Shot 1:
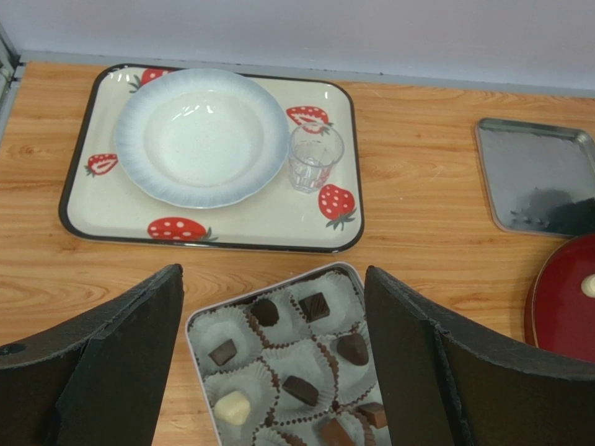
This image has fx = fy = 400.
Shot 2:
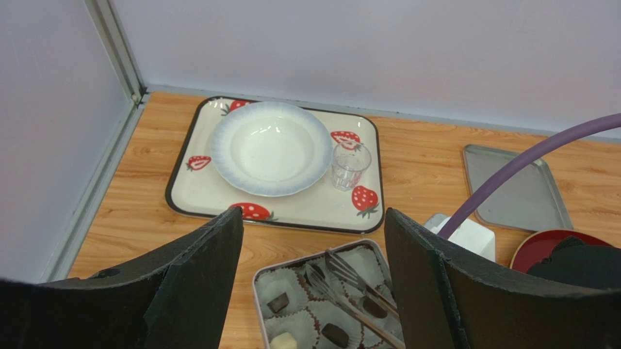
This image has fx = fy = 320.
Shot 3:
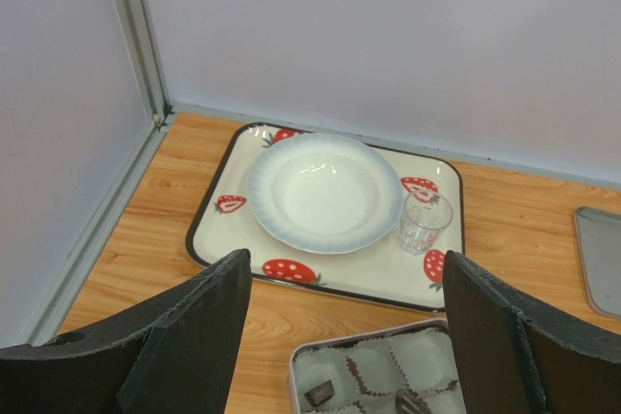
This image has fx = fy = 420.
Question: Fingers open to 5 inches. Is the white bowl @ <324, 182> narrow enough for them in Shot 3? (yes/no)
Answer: no

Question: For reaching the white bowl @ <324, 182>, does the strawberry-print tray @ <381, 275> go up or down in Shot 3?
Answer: up

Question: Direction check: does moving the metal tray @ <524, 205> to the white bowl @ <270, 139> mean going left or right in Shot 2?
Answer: left

